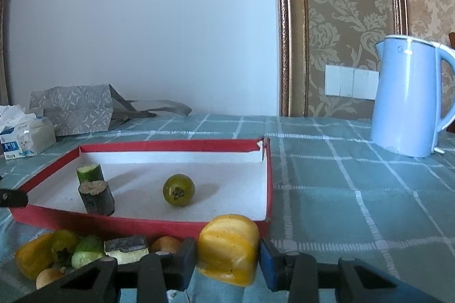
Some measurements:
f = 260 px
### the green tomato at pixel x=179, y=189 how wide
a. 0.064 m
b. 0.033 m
b

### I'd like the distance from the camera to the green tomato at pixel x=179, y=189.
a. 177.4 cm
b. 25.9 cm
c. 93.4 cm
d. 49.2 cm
b

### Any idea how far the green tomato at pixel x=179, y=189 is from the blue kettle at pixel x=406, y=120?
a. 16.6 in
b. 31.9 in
a

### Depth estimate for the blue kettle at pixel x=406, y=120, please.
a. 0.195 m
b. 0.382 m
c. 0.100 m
b

